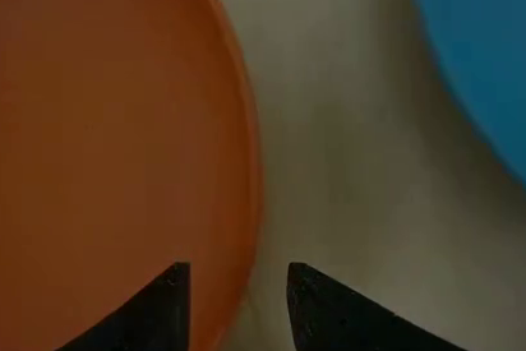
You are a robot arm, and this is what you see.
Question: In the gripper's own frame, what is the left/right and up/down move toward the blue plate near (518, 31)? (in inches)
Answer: 2.9 inches to the right and 2.5 inches up

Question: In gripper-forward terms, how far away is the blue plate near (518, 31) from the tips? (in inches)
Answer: 0.9 inches

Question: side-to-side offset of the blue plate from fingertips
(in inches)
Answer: 2.9 inches to the right

